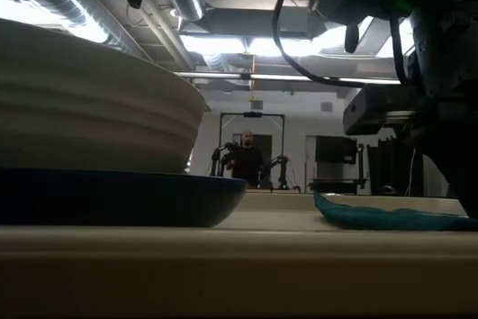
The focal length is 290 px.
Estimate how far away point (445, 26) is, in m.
0.207
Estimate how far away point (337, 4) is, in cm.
20.7
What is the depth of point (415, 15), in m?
0.234
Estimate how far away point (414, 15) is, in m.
0.236
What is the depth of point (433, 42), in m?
0.216
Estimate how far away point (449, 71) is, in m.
0.204
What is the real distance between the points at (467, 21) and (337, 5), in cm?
8.9
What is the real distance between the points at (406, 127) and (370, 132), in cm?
6.4
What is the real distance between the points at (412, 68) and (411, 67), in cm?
0.2
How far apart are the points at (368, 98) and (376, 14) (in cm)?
8.2
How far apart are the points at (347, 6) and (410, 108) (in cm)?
8.9
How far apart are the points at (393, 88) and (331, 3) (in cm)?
8.1
